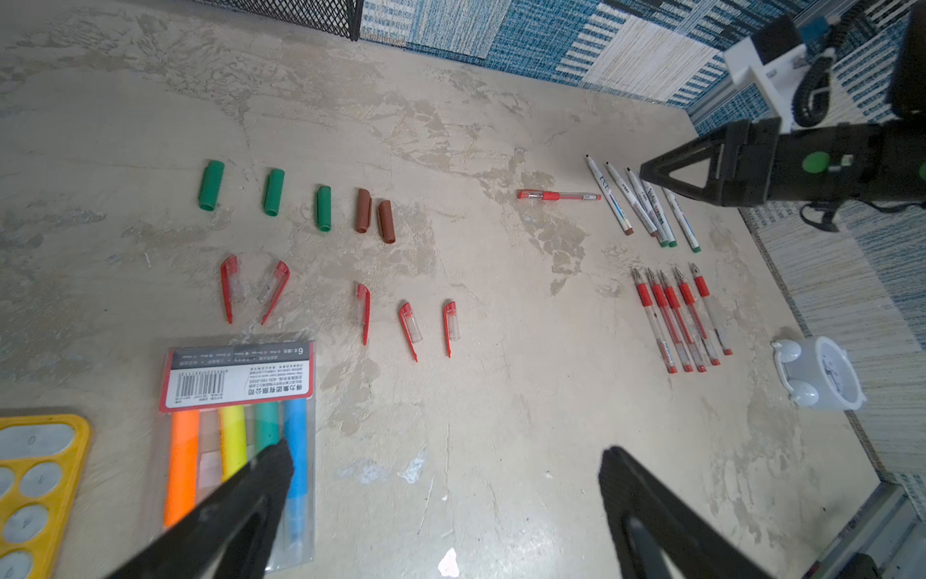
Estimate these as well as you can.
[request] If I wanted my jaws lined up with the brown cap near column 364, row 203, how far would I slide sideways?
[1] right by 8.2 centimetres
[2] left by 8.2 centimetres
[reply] [2] left by 8.2 centimetres
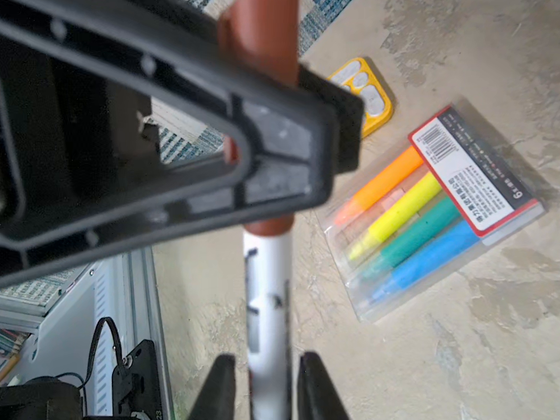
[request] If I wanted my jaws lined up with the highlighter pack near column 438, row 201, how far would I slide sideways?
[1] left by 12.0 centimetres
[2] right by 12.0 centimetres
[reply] [2] right by 12.0 centimetres
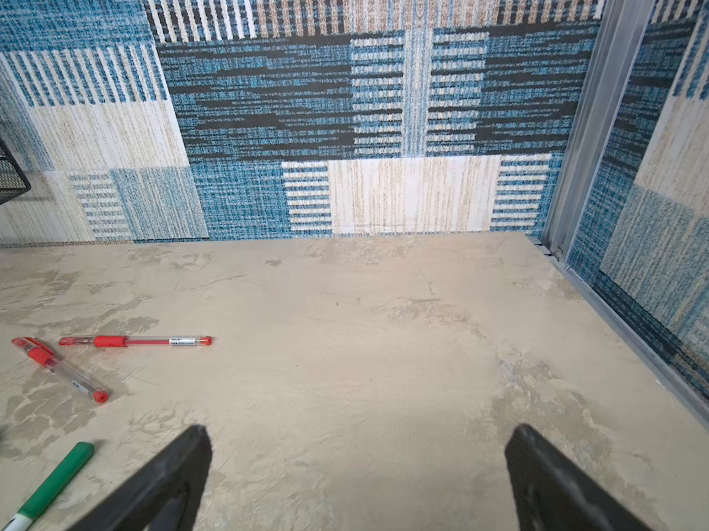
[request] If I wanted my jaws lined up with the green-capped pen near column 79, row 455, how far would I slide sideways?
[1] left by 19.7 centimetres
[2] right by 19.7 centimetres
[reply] [1] left by 19.7 centimetres
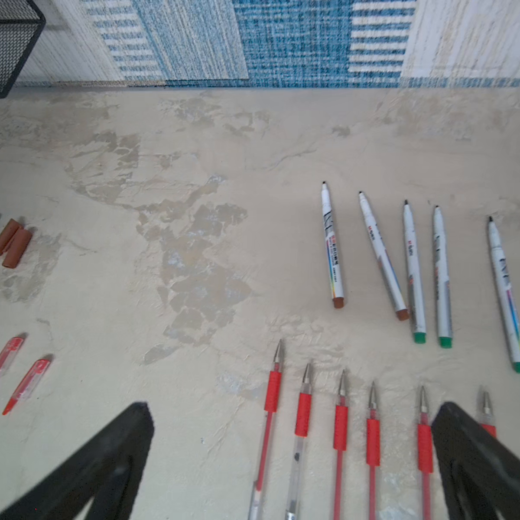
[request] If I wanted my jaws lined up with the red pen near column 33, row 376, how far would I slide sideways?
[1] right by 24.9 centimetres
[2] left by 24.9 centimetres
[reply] [2] left by 24.9 centimetres
